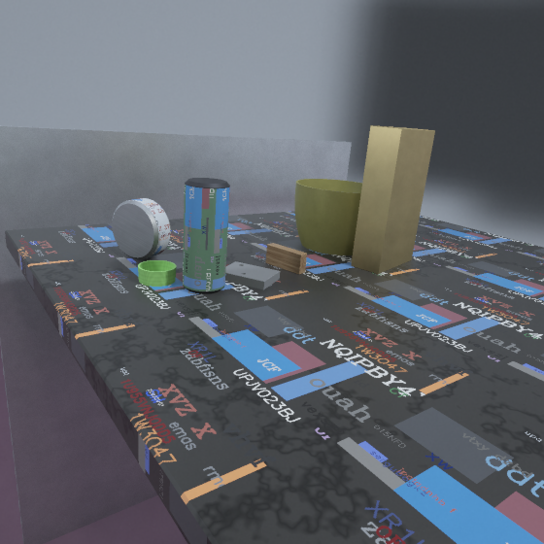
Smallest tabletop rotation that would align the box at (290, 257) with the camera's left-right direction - 41°
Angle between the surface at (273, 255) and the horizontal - 90°
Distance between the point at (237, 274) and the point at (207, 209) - 11 cm
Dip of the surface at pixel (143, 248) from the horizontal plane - 90°
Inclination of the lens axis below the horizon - 19°
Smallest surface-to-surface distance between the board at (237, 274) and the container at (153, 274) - 5 cm
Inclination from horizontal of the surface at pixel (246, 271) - 1°
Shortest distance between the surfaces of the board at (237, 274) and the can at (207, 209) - 1 cm
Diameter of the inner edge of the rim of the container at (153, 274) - 4 cm
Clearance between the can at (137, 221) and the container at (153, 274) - 4 cm
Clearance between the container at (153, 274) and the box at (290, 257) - 15 cm
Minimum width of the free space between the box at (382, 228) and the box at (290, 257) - 9 cm
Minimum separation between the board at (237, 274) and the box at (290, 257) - 4 cm
